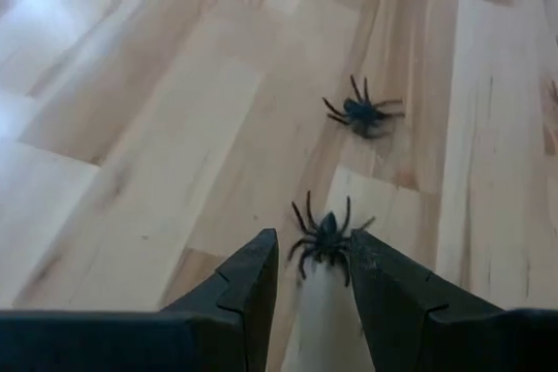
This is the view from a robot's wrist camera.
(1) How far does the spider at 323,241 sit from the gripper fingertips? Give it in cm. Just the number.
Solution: 1.2
